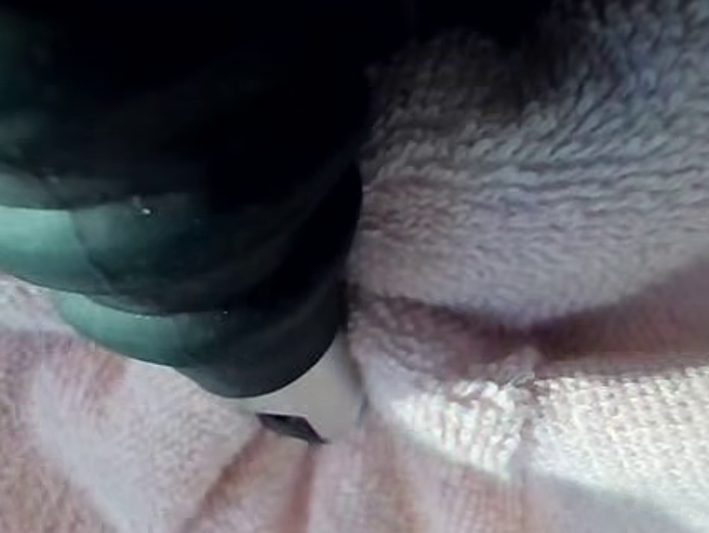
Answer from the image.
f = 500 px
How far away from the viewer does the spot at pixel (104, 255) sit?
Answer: 6.6 centimeters.
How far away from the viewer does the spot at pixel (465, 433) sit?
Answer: 6.7 centimeters.
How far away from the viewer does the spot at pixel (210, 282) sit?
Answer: 7.1 centimeters.
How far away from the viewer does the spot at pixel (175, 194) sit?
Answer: 6.3 centimeters.
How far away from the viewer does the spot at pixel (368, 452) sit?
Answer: 8.8 centimeters.
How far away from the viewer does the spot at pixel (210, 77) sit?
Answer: 5.8 centimeters.
